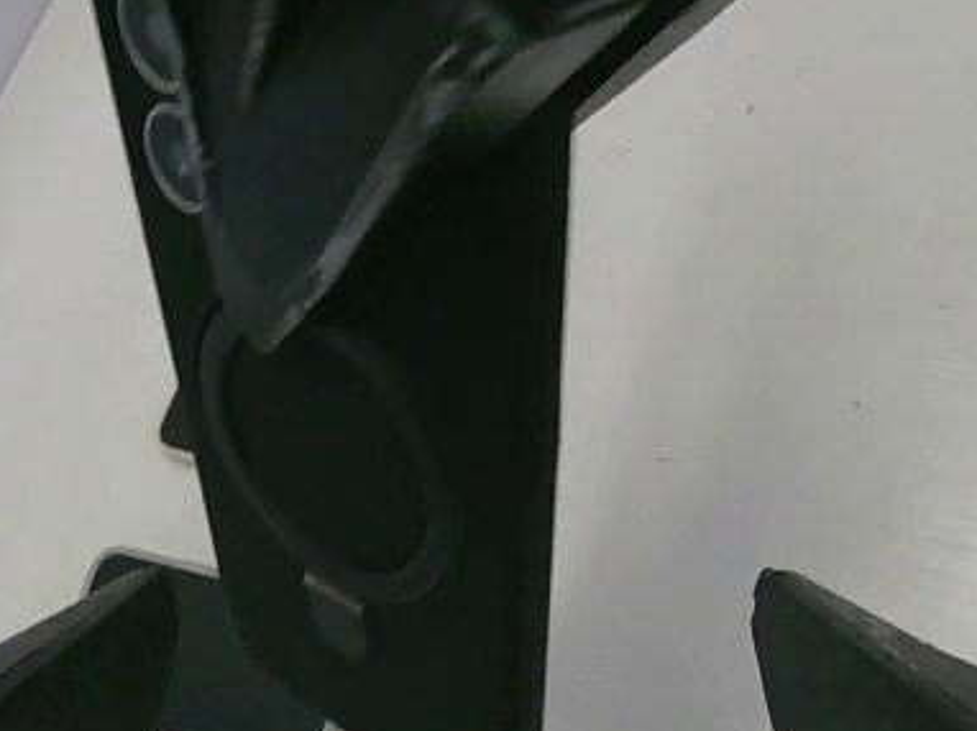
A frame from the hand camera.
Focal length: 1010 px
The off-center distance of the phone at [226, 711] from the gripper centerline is 10cm left.
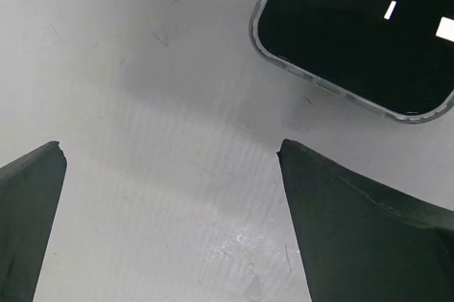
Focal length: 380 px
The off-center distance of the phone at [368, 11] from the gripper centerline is 7cm right.
